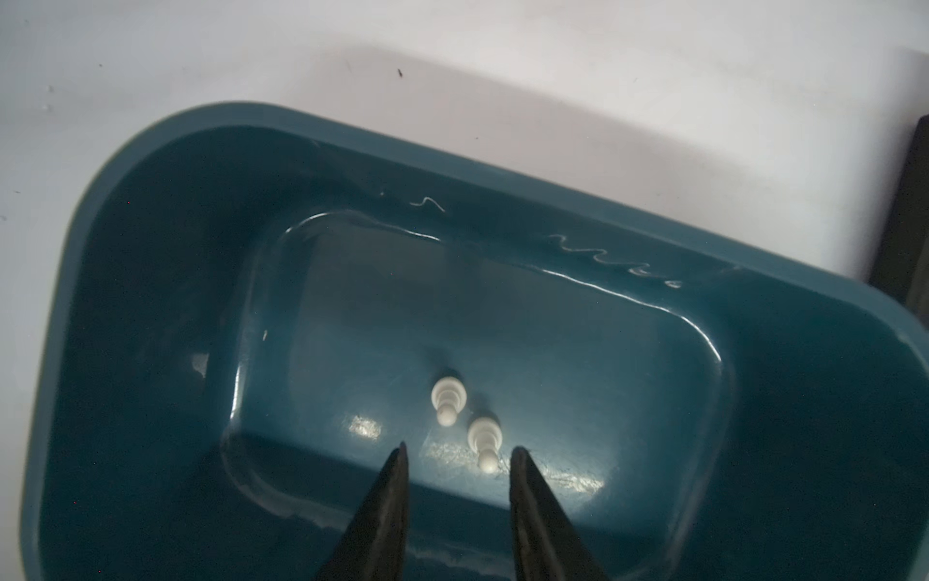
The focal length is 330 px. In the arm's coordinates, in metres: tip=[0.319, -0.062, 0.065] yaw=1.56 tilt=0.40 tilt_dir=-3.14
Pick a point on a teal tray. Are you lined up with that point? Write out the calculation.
Teal tray: at (151, 251)
Where the gripper would land: (458, 394)
Offset right in the image ≈ -0.094 m
Offset up in the image ≈ 0.060 m
Image right, in the arm's axes = (cos(yaw), sin(yaw)) = (cos(1.56), sin(1.56)) = (0.011, 1.000)
Image up, in the arm's axes = (-sin(yaw), cos(yaw)) = (-1.000, 0.011)
Move = offset right · image right + offset up · image up = -0.094 · (0.011, 1.000) + 0.060 · (-1.000, 0.011) = (-0.061, -0.093) m
New position = tip + move = (0.319, -0.062) + (-0.061, -0.093) = (0.258, -0.155) m
Length of the move = √((-0.061)² + (-0.093)²) = 0.111 m
Lined up (within 0.02 m)? 0.111 ≥ 0.02, so no
